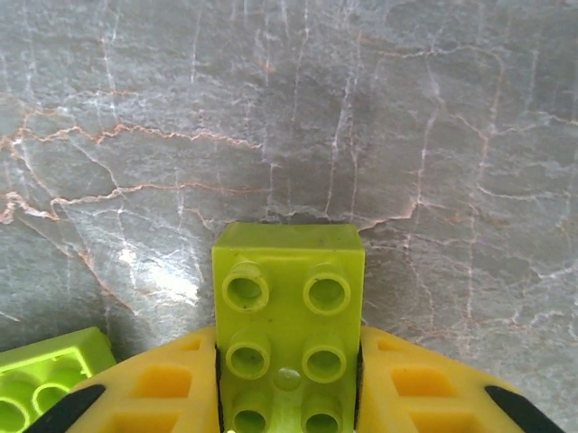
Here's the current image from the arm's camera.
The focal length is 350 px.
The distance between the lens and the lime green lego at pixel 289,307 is 7.6 cm.
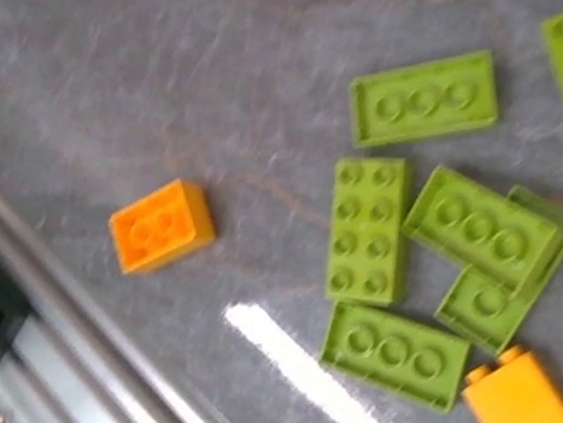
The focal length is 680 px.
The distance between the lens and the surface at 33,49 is 43.9 cm.
